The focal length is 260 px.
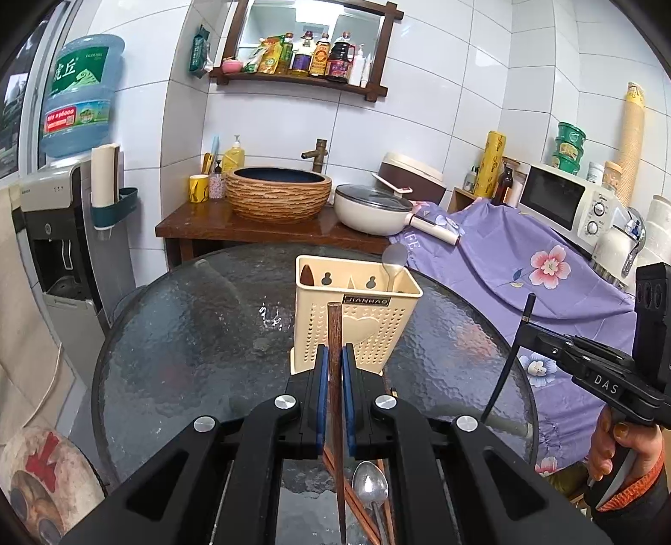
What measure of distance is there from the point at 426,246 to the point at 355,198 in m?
0.29

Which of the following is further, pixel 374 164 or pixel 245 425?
pixel 374 164

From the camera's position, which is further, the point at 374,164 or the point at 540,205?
the point at 374,164

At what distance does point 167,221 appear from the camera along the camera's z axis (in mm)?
738

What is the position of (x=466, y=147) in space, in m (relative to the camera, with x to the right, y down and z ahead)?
(0.690, -0.675, 1.157)

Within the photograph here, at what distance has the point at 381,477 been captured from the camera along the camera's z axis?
216 mm

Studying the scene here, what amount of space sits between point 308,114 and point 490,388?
1169 mm

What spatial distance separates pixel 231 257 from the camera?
60.2 cm

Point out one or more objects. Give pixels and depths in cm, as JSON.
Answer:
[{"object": "brown chopstick", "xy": [336, 338], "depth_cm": 11.6}, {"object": "holder", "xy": [358, 313], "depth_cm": 28.6}]

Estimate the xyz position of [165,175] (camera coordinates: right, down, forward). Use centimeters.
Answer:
(-57.3, -33.4, 70.9)

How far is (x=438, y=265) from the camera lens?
83.2cm

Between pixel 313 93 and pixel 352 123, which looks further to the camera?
pixel 352 123

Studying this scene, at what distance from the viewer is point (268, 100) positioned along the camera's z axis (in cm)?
94.2

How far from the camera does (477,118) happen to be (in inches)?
42.30

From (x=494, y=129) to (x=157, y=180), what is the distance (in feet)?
5.28

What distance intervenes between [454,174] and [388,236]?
2.263 feet

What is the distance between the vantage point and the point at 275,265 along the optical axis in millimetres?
603

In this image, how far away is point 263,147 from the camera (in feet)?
3.43
